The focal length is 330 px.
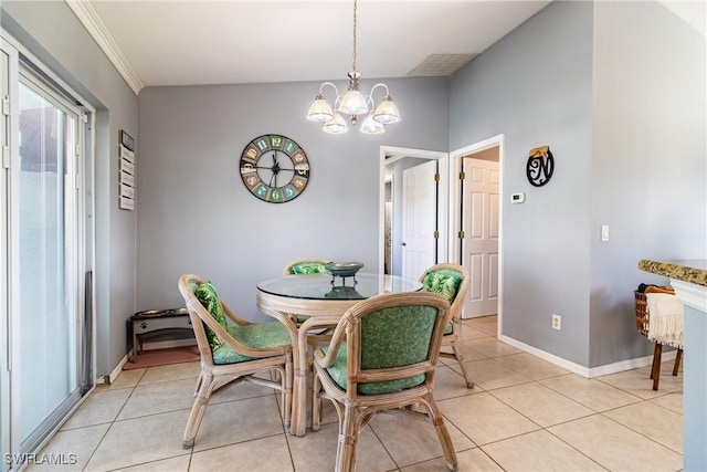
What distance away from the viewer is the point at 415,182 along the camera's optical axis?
4.65m

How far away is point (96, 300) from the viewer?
92.3 inches

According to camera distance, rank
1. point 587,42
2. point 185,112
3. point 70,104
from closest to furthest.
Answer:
1. point 70,104
2. point 587,42
3. point 185,112

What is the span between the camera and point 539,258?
293cm

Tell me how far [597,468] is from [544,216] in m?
1.91

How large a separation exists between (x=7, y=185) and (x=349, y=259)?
2.71m

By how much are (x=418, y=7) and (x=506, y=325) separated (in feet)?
9.59

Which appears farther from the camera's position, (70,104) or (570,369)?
(570,369)

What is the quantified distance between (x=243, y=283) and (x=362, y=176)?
1713 millimetres

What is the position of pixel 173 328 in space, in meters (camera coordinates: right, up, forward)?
(-1.61, -0.83, 2.97)

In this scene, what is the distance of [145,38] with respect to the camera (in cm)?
236

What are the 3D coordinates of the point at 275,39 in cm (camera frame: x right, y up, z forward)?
(-61, 155, 260)

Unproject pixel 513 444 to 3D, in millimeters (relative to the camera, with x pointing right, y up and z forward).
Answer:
(822, -1075, 1699)

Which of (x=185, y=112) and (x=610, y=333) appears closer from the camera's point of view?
(x=610, y=333)

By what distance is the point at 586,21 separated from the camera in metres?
2.50

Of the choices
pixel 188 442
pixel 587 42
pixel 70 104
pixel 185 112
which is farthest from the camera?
pixel 185 112

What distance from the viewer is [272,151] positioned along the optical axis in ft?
11.1

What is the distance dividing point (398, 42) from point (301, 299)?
2.46 meters

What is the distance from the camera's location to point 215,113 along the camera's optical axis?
327 cm

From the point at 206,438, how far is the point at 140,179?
7.85 ft

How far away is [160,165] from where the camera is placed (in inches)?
123

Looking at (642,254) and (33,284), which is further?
(642,254)

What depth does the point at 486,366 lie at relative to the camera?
272 cm
